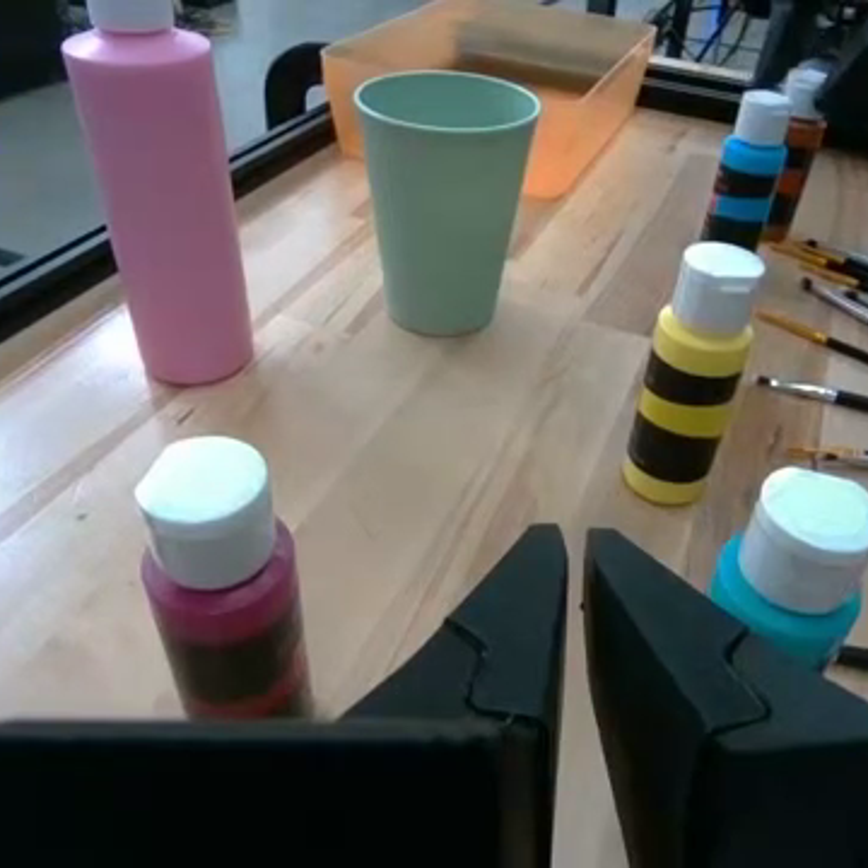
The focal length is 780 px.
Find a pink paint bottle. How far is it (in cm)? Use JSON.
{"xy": [138, 61], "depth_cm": 26.3}
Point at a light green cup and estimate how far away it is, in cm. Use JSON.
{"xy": [459, 201], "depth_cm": 34.3}
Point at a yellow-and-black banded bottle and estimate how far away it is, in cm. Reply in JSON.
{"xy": [700, 350], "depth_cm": 26.9}
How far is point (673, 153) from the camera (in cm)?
64.3
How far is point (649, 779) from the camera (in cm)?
7.5
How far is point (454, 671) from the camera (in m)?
0.066
